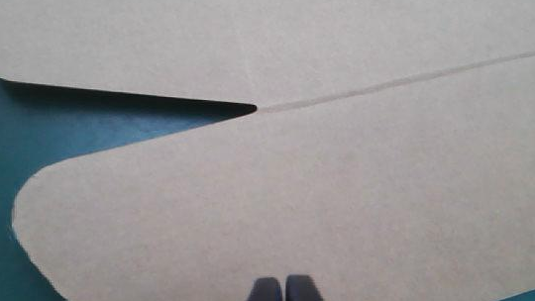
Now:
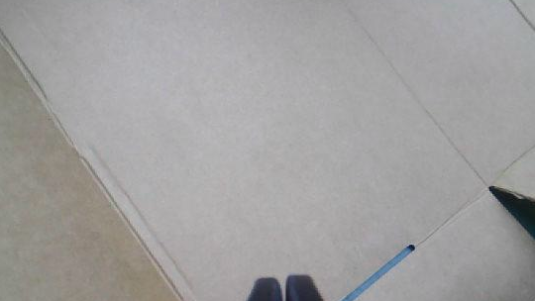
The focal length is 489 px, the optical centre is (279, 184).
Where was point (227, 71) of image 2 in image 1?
out of view
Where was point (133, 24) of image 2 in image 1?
out of view
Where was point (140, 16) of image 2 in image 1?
out of view
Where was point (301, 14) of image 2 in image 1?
out of view
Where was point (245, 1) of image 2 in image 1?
out of view
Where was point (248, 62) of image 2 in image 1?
out of view
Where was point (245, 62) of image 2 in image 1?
out of view
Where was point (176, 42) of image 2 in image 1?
out of view
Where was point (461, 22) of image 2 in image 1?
out of view
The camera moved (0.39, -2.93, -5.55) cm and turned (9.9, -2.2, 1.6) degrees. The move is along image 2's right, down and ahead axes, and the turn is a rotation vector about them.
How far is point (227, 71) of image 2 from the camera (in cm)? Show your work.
In image 1: out of view, so can't triangulate
Depth ≈ 29.9 cm
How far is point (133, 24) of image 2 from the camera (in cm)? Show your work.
In image 1: out of view, so can't triangulate
Depth ≈ 30.7 cm
